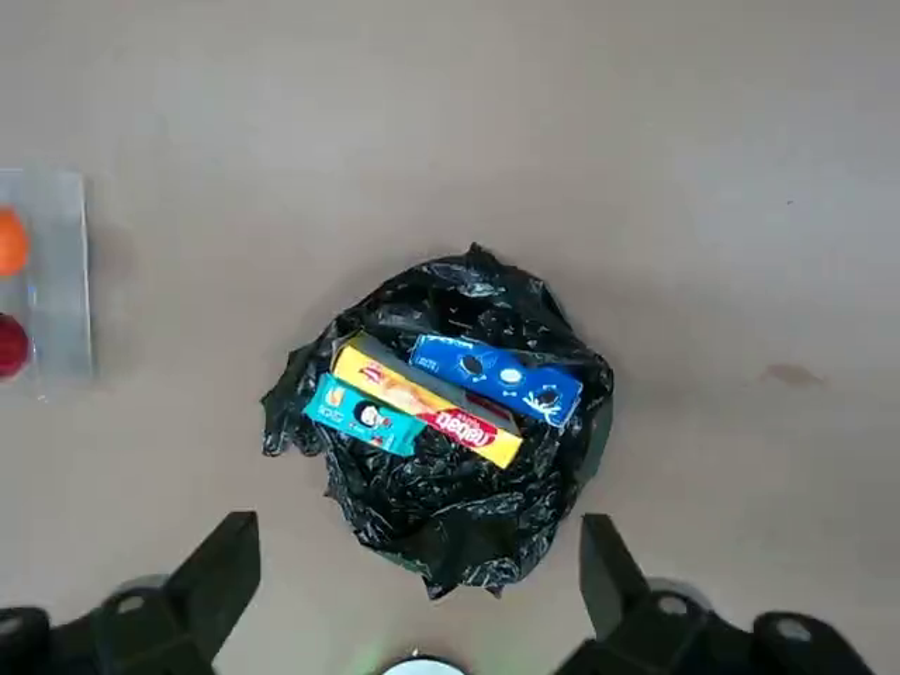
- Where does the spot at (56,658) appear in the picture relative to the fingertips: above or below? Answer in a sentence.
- In the picture, the spot at (56,658) is below the fingertips.
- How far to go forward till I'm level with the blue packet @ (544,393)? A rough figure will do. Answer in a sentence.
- Only counting the approach direction, the blue packet @ (544,393) is forward of the fingertip plane by 40cm.
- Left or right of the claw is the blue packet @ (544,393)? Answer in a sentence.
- In this image, the blue packet @ (544,393) sits on the gripper's right.
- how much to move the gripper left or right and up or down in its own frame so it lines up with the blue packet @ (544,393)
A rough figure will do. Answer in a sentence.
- In the gripper's frame, pointing the fingers straight at the blue packet @ (544,393) calls for a shift of 10cm to the right and 5cm down.
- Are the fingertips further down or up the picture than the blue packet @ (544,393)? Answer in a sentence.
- The fingertips are further down in the picture.
